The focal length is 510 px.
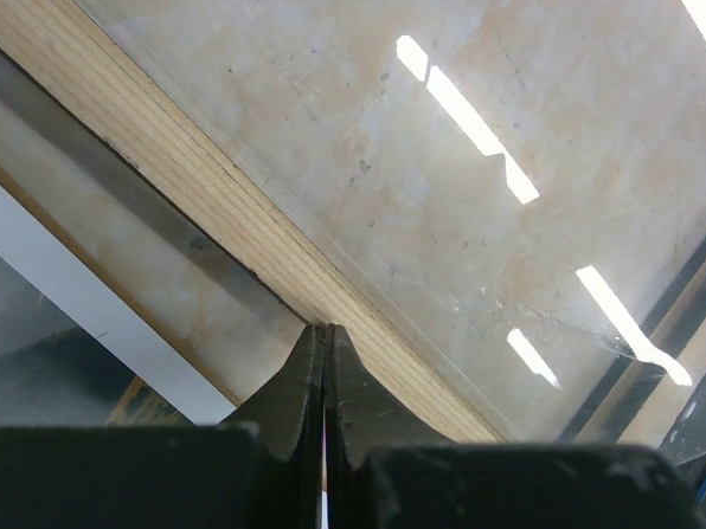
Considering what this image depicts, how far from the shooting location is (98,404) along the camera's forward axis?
0.137 m

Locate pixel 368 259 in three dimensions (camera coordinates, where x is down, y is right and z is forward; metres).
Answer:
(-0.002, 0.005, 0.176)

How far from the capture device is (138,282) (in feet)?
0.457

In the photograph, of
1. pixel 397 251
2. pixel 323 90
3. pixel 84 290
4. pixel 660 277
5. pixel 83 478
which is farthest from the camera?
pixel 660 277

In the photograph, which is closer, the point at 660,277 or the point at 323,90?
the point at 323,90

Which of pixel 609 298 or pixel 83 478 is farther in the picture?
pixel 609 298

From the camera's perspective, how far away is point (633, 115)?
0.228 metres

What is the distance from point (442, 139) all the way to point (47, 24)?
0.122 meters

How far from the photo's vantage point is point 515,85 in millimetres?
192

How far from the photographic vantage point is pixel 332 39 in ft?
0.502

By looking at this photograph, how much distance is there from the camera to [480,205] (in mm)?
196

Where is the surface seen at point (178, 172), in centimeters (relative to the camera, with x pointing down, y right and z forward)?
(-2.4, -4.5, 12.9)

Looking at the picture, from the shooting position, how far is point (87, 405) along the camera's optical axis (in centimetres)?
13.6

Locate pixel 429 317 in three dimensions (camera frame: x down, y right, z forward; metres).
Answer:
(0.020, 0.029, 0.196)

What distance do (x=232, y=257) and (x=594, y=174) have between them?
16.3cm

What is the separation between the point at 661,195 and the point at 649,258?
31mm

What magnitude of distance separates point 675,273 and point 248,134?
0.237 m

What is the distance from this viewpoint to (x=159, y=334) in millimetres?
145

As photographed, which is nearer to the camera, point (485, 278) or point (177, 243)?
point (177, 243)

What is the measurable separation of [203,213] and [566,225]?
0.157 m

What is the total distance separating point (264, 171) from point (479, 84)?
86mm

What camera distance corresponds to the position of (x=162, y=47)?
0.130 meters

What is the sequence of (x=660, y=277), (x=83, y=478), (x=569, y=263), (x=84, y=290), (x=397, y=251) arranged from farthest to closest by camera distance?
(x=660, y=277) → (x=569, y=263) → (x=397, y=251) → (x=84, y=290) → (x=83, y=478)
